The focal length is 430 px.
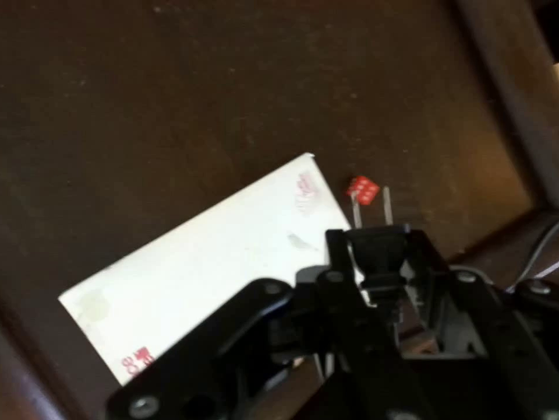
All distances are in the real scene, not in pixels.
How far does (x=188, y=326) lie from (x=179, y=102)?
150mm

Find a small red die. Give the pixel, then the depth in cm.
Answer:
[364,189], 28.5 cm

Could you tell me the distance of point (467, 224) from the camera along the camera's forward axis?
30.7cm

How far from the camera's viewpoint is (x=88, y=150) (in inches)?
11.09

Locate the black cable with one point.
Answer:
[538, 247]

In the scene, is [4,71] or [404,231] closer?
[404,231]

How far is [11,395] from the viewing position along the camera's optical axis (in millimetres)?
270

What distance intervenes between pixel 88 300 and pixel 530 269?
0.30 metres

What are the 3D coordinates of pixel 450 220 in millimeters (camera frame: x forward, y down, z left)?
(306, 8, -125)

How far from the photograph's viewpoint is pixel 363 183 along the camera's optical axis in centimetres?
28.4

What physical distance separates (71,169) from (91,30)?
90 mm

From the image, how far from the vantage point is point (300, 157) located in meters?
0.29

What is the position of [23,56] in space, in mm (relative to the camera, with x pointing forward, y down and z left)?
(275, -96, 161)

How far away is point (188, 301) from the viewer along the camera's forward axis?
291 millimetres

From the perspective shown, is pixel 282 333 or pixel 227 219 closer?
pixel 282 333

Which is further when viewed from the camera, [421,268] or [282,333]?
[421,268]

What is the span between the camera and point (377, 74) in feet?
0.96

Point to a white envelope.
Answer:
(221, 251)

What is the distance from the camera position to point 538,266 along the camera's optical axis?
294 mm

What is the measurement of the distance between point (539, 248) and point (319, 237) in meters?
0.16
